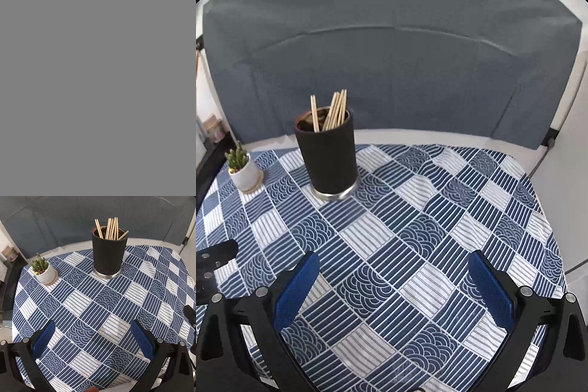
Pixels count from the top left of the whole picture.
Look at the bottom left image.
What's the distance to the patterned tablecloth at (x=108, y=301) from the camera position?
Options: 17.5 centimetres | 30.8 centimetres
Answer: 30.8 centimetres
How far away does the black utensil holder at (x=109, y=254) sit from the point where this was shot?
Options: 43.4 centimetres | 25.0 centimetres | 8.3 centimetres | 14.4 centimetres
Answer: 25.0 centimetres
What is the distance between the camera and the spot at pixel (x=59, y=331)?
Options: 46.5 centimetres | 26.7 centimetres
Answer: 26.7 centimetres
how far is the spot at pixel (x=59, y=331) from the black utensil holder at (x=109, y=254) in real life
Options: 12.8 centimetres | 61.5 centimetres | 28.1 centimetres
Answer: 28.1 centimetres
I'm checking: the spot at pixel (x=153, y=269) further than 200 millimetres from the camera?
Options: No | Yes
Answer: Yes
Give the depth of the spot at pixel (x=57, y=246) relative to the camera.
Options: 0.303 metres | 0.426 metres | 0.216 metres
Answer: 0.426 metres
